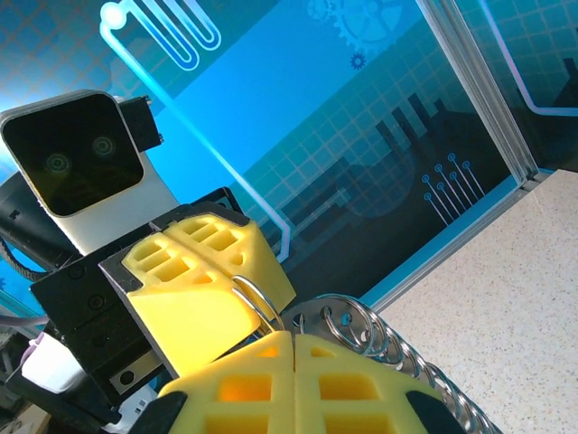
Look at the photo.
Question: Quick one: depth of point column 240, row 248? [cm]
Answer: Roughly 11.7 cm.

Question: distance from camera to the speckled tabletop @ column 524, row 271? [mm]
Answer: Roughly 609 mm.

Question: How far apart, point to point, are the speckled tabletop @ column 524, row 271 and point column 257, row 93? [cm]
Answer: Roughly 57.8 cm.

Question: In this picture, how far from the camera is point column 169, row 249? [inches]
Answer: Roughly 5.0 in.

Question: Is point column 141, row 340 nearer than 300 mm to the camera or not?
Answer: Yes.

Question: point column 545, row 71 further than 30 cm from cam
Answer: Yes.

